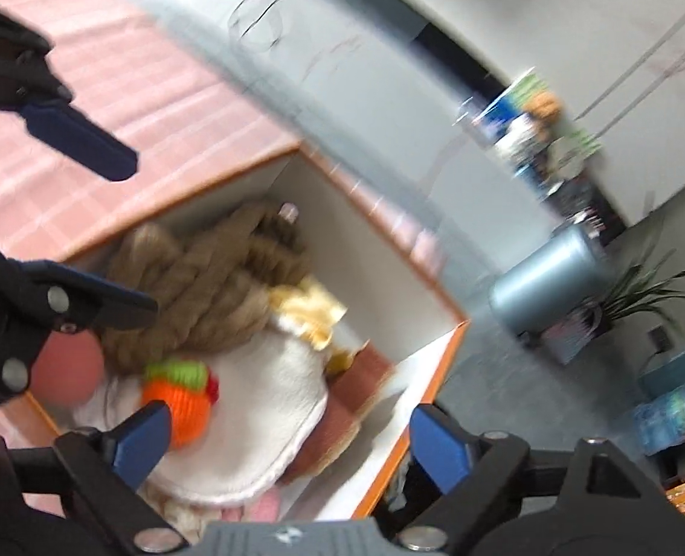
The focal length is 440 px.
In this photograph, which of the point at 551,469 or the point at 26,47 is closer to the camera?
the point at 551,469

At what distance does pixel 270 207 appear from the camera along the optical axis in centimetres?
38.5

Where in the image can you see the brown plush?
[203,282]

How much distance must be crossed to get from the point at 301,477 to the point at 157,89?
0.459 metres

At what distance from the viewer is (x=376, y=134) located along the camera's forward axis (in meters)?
1.528

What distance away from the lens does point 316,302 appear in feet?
1.035

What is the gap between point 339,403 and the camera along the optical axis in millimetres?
300

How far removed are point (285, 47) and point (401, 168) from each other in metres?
0.592

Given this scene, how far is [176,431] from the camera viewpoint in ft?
0.732

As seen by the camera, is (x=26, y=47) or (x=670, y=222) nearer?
(x=26, y=47)

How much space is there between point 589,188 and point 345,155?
0.956m

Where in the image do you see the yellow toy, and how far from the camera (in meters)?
(308, 313), 0.297 meters

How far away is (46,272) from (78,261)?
12.0cm

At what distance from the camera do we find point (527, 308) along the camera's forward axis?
1.431m

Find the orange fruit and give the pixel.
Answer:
(179,400)

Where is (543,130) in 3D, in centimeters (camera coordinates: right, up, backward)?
(70.7, 51.7, -141.3)

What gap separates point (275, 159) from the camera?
1.137ft

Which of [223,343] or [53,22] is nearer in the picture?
[223,343]

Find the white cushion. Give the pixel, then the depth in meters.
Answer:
(263, 403), 0.271 meters

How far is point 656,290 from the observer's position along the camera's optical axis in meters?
1.440

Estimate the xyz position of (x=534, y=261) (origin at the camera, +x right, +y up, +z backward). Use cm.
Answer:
(64.5, 6.0, -142.1)
